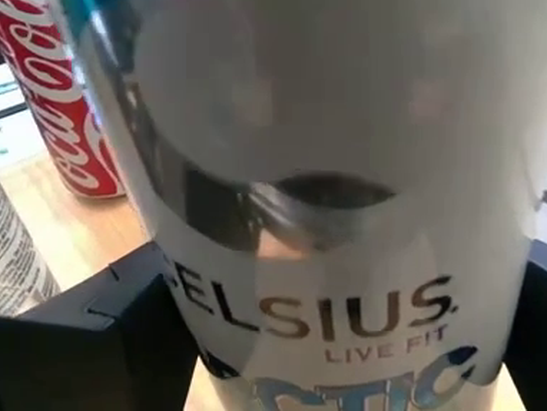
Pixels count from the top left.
Align with the red Coca-Cola can seen at x=35, y=47: left or right?

Left.

How much should the hand move up or down, in its own frame, to line up with the red Coca-Cola can seen at x=35, y=47? A rough figure will do. Write numbers in words.

Up: three centimetres.

How far to the side of the end effector does the canned beverage seen at x=324, y=37 lie? A rough figure will do. Write numbers in words.

Left: one centimetre.

